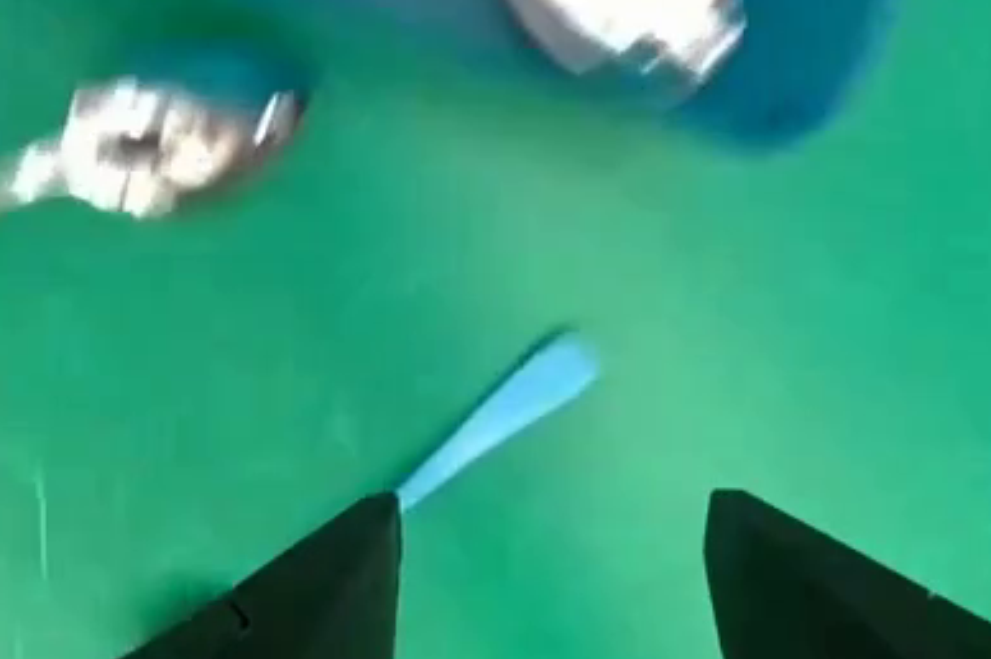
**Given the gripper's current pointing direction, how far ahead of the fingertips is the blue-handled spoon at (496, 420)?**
5.2 in

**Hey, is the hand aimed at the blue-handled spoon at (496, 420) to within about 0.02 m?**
Nope

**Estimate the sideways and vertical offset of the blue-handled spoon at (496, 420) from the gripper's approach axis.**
Left by 0.1 in, down by 1.6 in

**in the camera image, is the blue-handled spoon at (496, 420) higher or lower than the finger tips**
Higher

